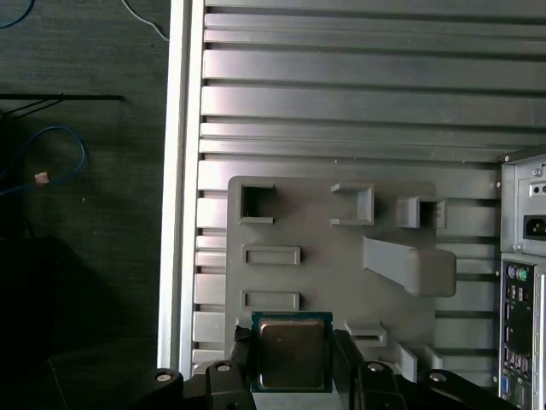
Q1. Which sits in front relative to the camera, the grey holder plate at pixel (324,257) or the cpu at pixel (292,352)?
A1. The cpu.

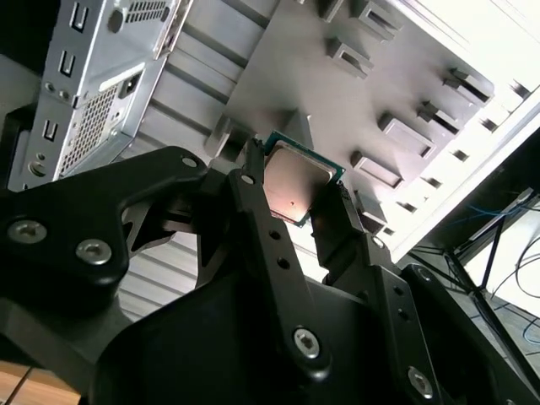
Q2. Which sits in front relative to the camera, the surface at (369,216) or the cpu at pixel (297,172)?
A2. The cpu at pixel (297,172).

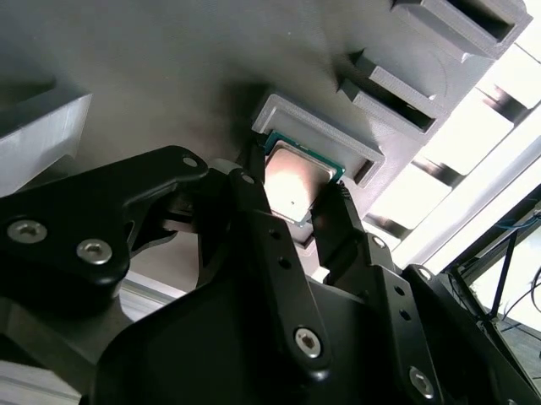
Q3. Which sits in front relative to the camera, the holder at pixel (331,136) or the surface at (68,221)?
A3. The surface at (68,221).

